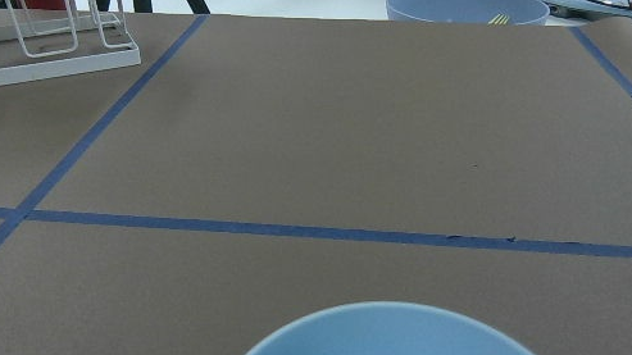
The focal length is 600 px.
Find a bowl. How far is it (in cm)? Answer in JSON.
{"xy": [431, 3], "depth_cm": 80.8}
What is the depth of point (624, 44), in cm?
58.9
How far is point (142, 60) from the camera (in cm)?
54.6
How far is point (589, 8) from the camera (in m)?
0.992
